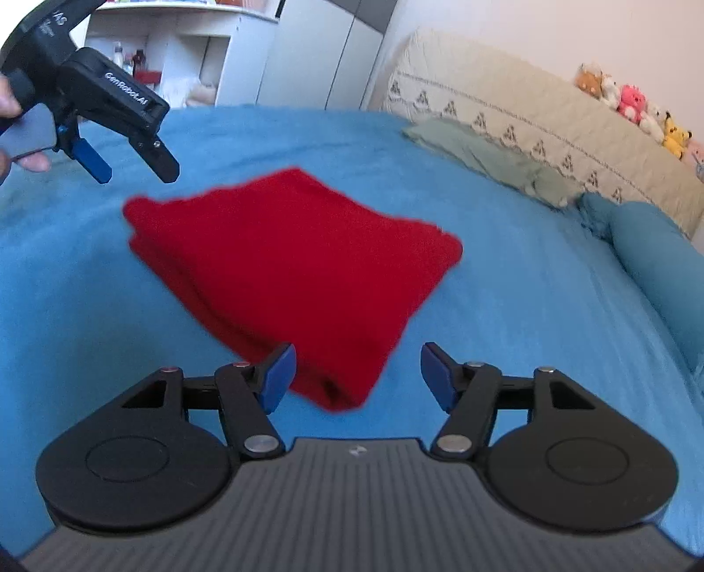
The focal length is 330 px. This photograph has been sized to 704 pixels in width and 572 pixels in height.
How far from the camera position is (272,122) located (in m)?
0.75

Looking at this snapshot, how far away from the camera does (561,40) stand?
41.83 inches

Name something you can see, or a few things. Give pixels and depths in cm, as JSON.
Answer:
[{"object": "wardrobe", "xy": [304, 55], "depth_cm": 120.4}, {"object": "beige headboard", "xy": [528, 115], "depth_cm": 122.3}]

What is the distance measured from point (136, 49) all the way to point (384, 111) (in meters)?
1.14

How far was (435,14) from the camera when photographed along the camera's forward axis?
123.0cm

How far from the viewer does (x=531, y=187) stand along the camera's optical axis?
105.4 centimetres

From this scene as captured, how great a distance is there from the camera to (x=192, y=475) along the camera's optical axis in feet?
0.15

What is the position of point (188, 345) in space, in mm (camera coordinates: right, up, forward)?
(-99, -35, 172)

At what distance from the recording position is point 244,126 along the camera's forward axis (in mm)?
658

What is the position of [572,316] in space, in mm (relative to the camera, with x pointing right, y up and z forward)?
(278, -40, 361)

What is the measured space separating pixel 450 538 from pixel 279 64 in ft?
4.76

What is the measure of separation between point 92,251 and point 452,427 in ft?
0.92

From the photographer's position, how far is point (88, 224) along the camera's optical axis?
0.23 meters

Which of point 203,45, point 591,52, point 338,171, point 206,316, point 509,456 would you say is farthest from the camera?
point 591,52

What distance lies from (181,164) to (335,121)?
766 mm

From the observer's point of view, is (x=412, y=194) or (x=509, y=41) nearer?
(x=412, y=194)

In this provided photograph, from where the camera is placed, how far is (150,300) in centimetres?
18.8

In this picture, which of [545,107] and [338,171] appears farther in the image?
[545,107]
